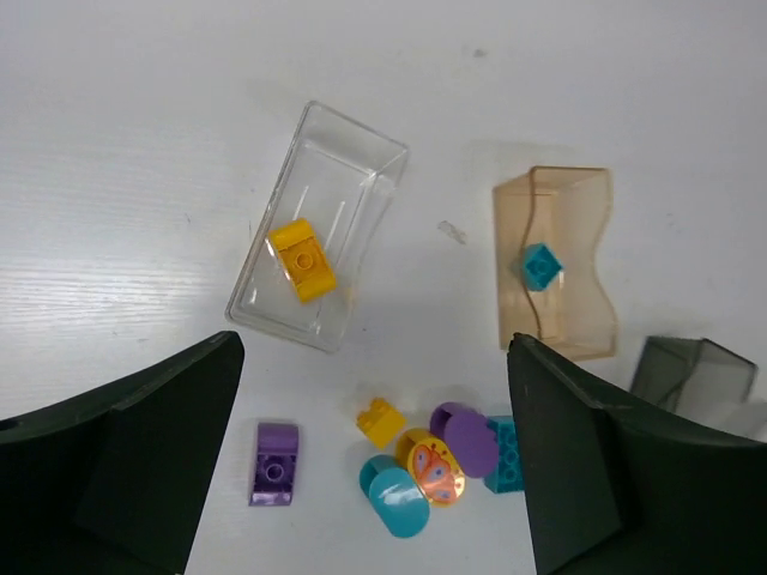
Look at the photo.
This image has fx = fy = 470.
Listing them right to left as the camera sees them, which should I name first, the small yellow brick at (x=381, y=422) or the teal cube at (x=539, y=265)? The teal cube
If this photo were rotated 90 degrees clockwise, would the teal cube at (x=539, y=265) be below or above the small yellow brick at (x=381, y=422)? Below
A crop window starts centred on the image; to bring it closer to the tan box at (x=575, y=240), should it slide left or right? Right
